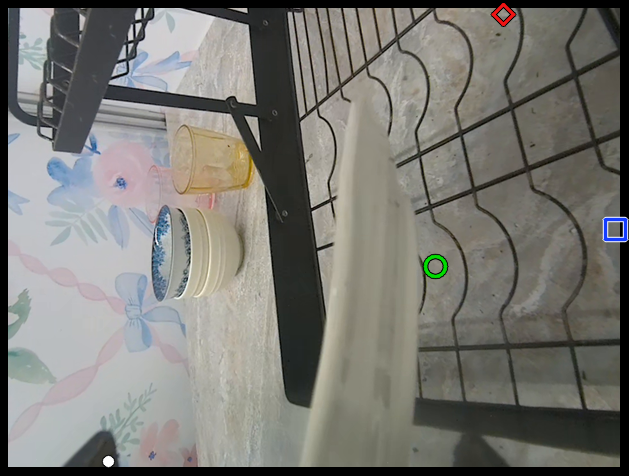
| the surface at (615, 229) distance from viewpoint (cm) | 24.0 |
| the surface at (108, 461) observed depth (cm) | 8.7 |
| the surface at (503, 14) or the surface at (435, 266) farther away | surface at (435, 266) |
